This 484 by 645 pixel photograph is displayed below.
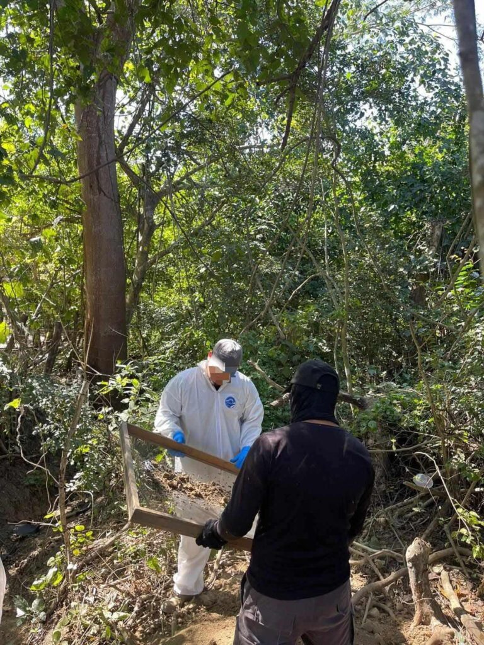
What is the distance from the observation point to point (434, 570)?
4.48 metres

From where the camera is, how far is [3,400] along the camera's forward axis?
6.53 m

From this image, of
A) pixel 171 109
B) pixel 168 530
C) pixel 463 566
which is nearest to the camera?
pixel 168 530

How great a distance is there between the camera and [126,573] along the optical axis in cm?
447

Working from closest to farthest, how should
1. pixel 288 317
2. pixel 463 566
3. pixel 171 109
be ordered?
pixel 463 566, pixel 171 109, pixel 288 317

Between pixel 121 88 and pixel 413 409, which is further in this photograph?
pixel 121 88

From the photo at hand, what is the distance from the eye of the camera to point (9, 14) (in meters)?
4.66

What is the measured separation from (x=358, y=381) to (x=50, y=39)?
4.54 metres

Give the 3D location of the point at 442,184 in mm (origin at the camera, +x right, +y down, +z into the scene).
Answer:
(3166, -2179, 9148)

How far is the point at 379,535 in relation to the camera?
5.03 meters

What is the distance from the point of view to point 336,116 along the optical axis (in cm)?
896

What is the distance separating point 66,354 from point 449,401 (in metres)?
5.40

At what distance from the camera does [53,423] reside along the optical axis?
19.8 feet

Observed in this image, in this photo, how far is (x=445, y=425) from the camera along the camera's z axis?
485 cm

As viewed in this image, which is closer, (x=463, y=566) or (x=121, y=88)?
(x=463, y=566)

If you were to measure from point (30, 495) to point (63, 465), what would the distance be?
137 inches

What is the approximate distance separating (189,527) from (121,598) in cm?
192

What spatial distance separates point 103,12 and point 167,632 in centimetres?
426

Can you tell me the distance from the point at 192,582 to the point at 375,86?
8036mm

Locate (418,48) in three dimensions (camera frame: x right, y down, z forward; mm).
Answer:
(2804, -4344, 9172)

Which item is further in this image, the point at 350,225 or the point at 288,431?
the point at 350,225

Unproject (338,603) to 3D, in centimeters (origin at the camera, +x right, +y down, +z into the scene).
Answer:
(40, 118, 242)

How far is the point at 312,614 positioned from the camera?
2.35 m
